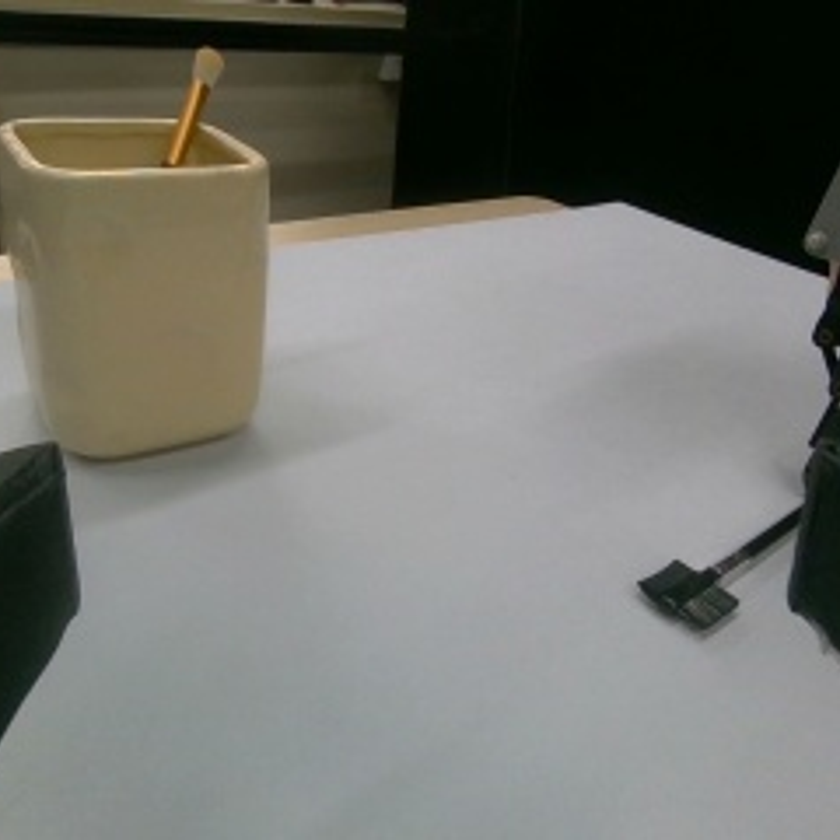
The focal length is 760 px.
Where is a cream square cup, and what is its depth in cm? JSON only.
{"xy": [134, 236], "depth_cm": 24.3}
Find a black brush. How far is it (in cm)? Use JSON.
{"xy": [684, 589], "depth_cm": 25.6}
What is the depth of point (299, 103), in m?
1.73
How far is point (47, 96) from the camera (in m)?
1.41
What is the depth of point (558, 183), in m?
1.47
